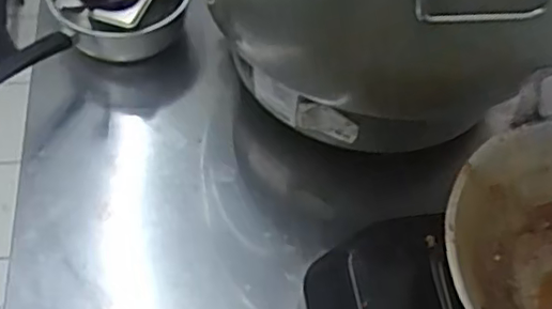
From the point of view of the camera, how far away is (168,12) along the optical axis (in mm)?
850

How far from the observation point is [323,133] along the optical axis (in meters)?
0.769

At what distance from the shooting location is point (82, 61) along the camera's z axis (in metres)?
0.952

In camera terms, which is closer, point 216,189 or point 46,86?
point 216,189

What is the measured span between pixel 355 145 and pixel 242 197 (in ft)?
0.510

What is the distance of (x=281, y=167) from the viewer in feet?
2.899

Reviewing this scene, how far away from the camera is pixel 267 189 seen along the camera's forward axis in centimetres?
90.3

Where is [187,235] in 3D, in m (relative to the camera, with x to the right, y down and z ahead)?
(-0.107, 0.099, 0.774)

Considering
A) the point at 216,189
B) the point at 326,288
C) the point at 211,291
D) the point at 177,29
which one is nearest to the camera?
the point at 326,288

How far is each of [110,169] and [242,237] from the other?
7.74 inches

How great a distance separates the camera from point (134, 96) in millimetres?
975

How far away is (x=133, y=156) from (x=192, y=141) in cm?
8.0

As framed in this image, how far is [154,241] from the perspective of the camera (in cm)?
76.9

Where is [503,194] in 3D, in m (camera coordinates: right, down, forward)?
(0.211, 0.037, 0.592)

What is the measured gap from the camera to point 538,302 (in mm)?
579

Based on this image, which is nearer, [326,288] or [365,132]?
[326,288]

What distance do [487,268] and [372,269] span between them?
0.124 m

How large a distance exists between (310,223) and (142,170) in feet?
0.793

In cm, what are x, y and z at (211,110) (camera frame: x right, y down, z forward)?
(-9.1, -6.1, 90.4)

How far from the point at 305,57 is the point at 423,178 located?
0.215 meters

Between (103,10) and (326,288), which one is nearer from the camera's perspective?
(326,288)

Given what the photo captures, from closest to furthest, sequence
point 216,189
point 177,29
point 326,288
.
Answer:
point 326,288 → point 216,189 → point 177,29

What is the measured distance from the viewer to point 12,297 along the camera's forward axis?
27.80 inches
